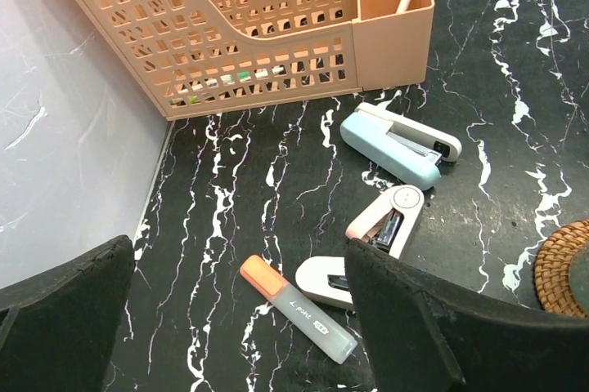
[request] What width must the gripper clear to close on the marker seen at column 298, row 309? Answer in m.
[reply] 0.023 meters
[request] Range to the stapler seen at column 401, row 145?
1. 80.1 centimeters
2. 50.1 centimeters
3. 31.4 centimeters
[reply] 3. 31.4 centimeters
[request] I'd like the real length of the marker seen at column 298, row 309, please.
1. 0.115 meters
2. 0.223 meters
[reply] 1. 0.115 meters
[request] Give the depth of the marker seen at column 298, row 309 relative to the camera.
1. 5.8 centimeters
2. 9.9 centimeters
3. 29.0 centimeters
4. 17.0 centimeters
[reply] 3. 29.0 centimeters
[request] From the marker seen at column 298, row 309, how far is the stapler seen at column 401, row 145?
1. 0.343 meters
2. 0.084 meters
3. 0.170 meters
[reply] 3. 0.170 meters
